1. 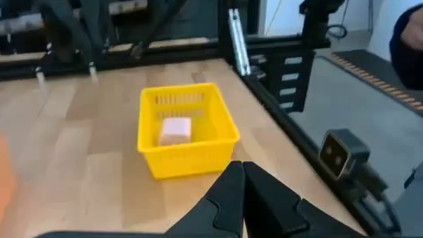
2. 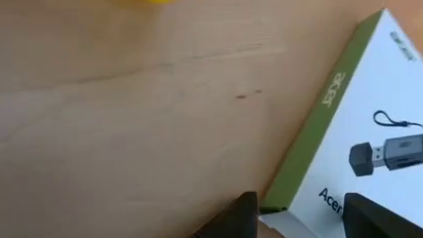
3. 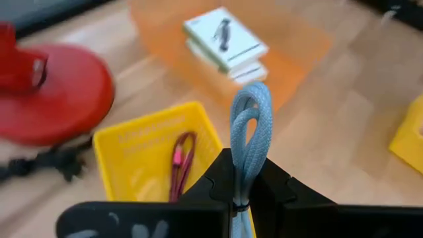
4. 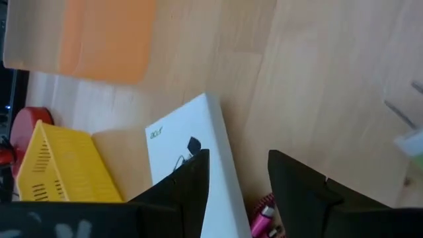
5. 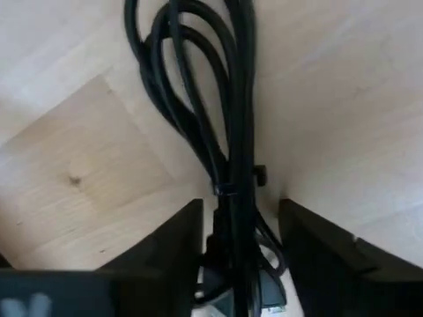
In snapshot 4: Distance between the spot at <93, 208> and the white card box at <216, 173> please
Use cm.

11.0 cm

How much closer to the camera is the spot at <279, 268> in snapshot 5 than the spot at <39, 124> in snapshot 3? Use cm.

12.2 cm

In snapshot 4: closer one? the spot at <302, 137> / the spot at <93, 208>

the spot at <93, 208>

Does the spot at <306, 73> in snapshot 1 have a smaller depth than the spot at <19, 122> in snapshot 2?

nope

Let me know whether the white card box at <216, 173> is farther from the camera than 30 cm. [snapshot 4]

nope

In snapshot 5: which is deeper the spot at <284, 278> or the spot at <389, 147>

the spot at <284, 278>

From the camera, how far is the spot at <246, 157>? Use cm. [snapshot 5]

8.4 cm

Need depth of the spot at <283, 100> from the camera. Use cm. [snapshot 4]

14.6 cm

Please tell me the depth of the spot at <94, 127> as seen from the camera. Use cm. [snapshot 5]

10.2 cm

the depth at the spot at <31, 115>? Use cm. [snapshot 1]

47.2 cm

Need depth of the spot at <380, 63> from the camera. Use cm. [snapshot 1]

302.0 cm

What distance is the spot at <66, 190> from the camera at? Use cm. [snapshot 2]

8.3 cm

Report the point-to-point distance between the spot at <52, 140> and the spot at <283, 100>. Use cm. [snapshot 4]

24.5 cm

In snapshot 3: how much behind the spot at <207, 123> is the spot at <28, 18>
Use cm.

9.6 cm

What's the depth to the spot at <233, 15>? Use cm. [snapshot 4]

17.1 cm

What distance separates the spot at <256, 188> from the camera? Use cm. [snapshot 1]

7.9 cm

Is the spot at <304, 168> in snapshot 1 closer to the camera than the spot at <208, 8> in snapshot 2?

nope

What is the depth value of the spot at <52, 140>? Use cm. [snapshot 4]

23.4 cm

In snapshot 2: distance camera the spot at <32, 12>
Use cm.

8.7 cm

